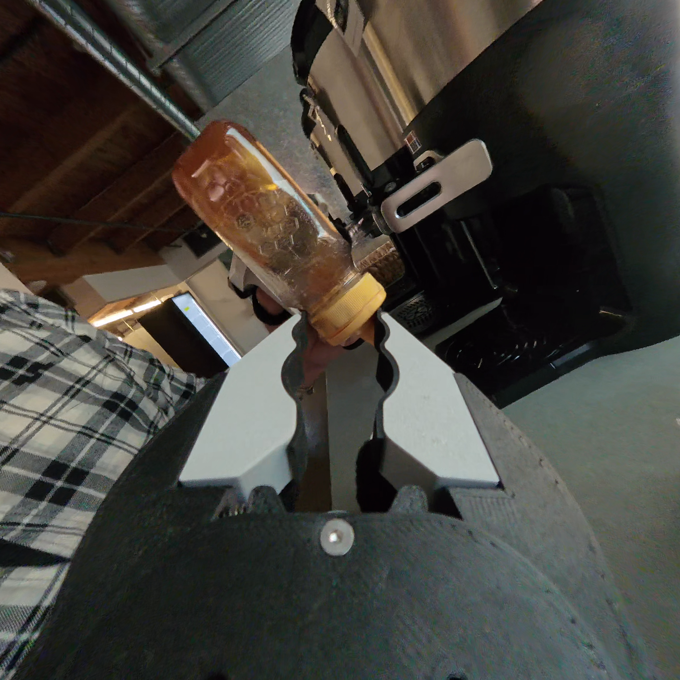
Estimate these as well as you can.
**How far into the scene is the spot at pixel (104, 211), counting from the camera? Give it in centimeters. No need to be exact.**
~381 cm.

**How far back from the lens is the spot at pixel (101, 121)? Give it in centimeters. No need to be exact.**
~252 cm.

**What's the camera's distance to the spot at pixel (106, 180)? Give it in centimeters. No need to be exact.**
~360 cm.

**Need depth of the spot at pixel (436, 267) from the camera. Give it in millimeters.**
~544 mm.

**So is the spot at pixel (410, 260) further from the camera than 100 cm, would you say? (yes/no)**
No.

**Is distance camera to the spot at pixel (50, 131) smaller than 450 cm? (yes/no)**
Yes.

